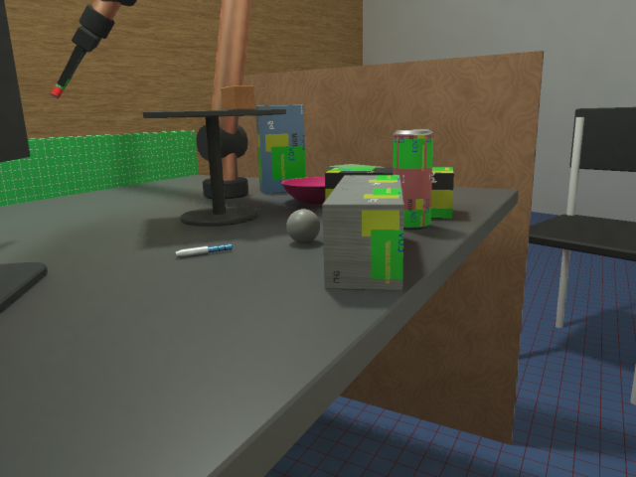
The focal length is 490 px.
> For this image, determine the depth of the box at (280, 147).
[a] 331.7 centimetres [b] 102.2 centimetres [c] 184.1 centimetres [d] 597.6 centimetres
b
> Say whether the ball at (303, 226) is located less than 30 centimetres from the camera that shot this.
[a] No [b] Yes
a
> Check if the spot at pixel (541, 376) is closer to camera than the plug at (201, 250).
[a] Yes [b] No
b
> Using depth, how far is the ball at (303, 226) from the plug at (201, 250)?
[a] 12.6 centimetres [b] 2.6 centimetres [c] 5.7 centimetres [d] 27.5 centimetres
a
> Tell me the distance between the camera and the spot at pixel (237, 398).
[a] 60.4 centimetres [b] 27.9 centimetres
b
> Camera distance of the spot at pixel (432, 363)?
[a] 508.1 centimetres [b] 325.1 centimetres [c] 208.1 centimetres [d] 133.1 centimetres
d
